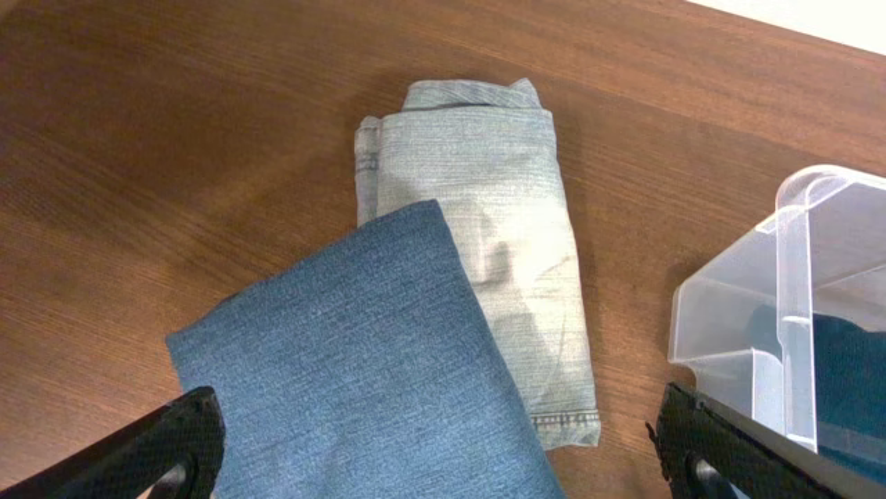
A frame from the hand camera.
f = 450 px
> Would the denim near (346, 355) remain out ahead of the end effector after it moves 5 cm forward? Yes or no?
Yes.
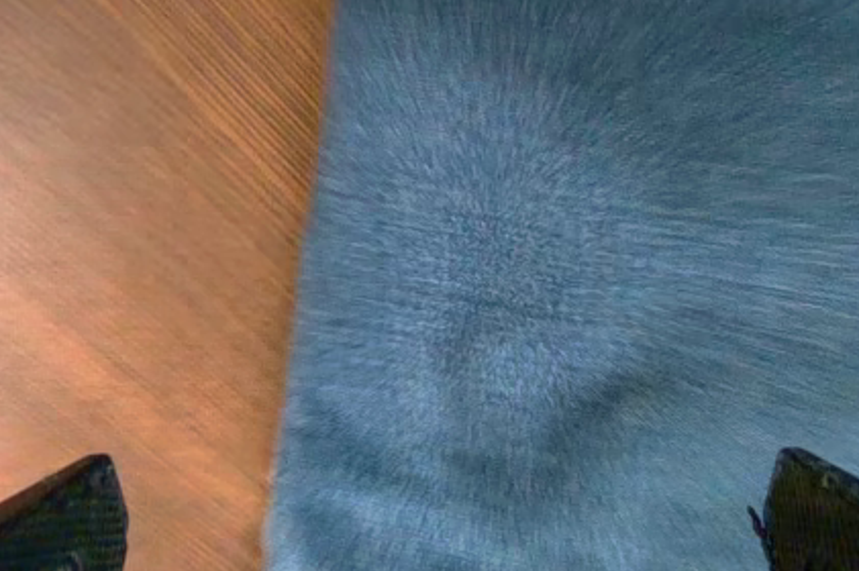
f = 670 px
> Would the denim near (704, 225) remain out ahead of the end effector after it moves 2.7 cm forward? Yes or no?
Yes.
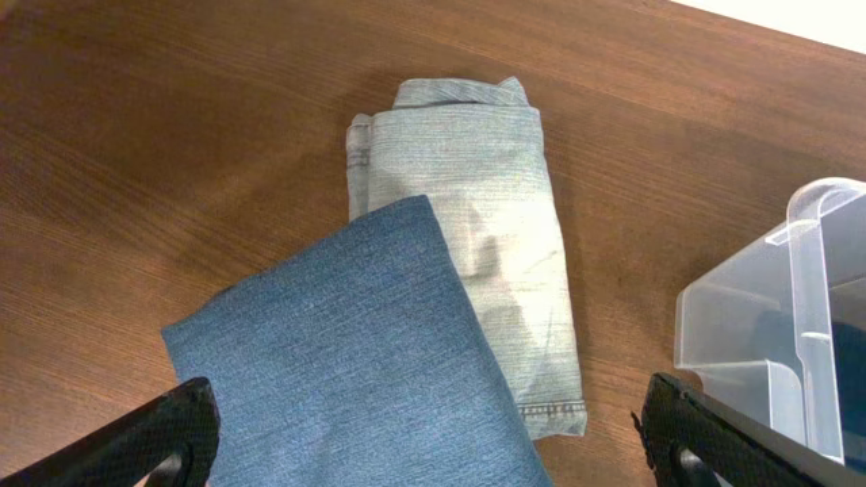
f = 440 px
> Would the denim near (338, 349) remain out ahead of the end effector after it moves 6.6 cm forward? Yes or no?
Yes.
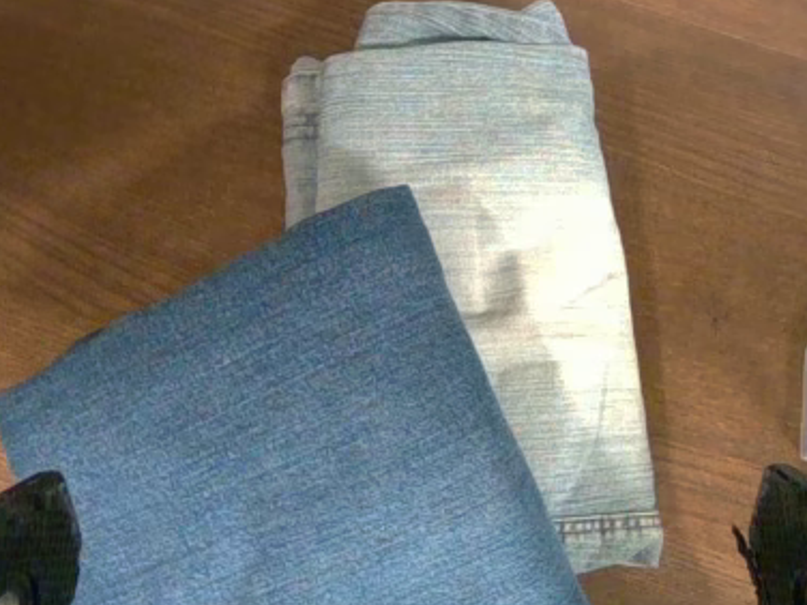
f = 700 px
> Would the denim near (269, 428) remain out ahead of the end effector after it moves 5 cm forward? Yes or no?
Yes.
